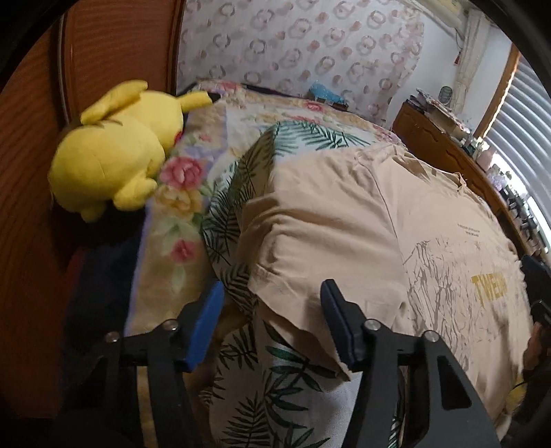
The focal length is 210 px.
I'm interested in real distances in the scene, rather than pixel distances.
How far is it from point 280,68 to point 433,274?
199.4 cm

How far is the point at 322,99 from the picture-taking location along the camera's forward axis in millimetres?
1600

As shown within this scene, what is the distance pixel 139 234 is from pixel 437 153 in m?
2.060

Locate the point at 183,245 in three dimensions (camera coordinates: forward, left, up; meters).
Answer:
(0.372, 0.169, -0.030)

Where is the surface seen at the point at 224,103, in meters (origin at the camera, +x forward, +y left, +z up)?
(0.896, 0.243, 0.621)

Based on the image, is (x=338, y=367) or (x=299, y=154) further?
(x=299, y=154)

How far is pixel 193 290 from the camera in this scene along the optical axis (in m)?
0.339

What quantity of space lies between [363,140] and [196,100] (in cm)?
46.5

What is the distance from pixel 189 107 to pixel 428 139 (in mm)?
1971

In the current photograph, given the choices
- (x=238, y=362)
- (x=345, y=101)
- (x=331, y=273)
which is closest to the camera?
(x=331, y=273)

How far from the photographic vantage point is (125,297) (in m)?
0.288

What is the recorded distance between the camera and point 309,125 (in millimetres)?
281

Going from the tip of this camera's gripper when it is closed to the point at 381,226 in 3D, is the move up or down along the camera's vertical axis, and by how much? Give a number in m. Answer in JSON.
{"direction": "up", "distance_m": 0.037}

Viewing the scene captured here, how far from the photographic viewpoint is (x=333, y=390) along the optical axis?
90 millimetres

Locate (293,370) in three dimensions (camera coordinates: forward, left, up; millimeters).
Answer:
(95, -11, -76)

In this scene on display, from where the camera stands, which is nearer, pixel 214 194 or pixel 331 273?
pixel 331 273

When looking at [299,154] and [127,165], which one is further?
[127,165]

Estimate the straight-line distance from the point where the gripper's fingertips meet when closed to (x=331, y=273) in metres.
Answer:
0.040

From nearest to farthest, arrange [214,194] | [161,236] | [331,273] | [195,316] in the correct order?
[195,316] → [331,273] → [161,236] → [214,194]

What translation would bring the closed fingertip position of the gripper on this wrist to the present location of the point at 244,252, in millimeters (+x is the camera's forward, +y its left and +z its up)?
(59, 26, 14)

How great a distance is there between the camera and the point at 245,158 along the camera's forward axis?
32.0cm

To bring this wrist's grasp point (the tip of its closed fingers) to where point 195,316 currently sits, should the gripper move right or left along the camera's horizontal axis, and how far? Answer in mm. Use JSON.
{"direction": "left", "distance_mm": 32}

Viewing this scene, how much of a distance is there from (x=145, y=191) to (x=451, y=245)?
472 millimetres

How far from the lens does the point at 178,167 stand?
0.462 metres

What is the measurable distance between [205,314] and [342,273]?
0.096 metres

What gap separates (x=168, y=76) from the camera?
0.749 m

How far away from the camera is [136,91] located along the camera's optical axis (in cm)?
33.7
